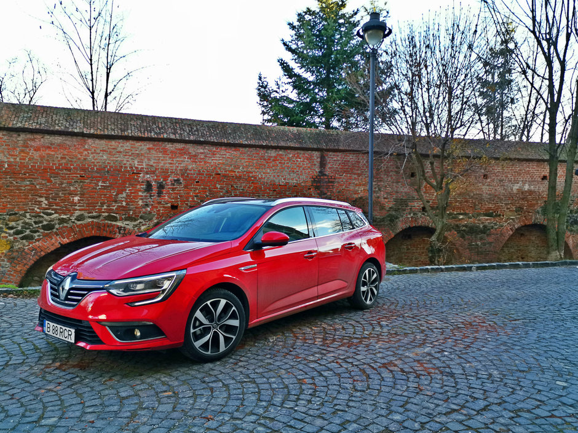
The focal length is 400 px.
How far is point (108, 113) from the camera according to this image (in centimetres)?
1031

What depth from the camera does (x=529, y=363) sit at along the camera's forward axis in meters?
3.87

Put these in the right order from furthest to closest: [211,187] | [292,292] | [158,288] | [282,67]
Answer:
[282,67] → [211,187] → [292,292] → [158,288]

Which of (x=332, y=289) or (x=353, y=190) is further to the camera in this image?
(x=353, y=190)

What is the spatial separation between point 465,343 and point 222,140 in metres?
8.27

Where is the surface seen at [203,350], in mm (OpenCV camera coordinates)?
(-784, 1234, 3695)

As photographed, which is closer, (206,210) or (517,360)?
(517,360)

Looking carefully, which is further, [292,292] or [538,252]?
[538,252]

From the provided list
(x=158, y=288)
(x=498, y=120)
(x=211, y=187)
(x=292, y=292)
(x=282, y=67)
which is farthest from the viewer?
(x=282, y=67)

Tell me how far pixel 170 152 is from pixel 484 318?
8186 mm

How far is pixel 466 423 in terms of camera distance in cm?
275

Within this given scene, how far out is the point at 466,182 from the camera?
13930 mm

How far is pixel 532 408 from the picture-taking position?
2992 millimetres

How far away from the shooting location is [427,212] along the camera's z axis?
1315 cm

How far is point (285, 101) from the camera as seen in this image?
25328 millimetres

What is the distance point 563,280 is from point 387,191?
5.60 metres

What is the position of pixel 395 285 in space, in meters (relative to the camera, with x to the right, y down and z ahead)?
(2.12, 1.37, 7.96)

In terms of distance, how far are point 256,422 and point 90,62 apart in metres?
23.2

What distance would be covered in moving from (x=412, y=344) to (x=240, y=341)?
6.16 ft

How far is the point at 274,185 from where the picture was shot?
11.7 m

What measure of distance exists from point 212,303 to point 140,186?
288 inches

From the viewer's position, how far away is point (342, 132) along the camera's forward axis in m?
12.9

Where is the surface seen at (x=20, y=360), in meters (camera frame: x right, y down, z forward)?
(-2.50, 1.35, 3.74)
